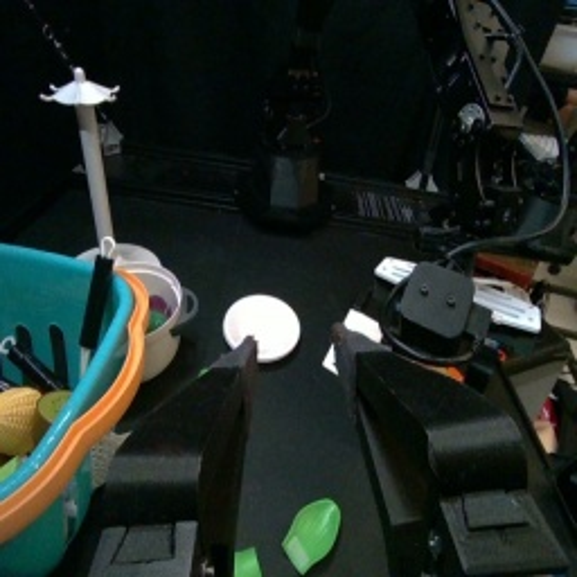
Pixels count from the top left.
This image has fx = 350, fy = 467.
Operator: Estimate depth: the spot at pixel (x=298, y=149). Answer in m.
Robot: 0.645 m
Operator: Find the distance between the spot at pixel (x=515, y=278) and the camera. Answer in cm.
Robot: 58.7 cm
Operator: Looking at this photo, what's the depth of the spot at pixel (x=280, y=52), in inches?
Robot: 33.1 in
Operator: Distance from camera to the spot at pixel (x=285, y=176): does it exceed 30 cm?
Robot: yes
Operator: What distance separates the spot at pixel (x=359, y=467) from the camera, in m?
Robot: 0.373 m
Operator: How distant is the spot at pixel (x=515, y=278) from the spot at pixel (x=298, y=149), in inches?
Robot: 16.0 in
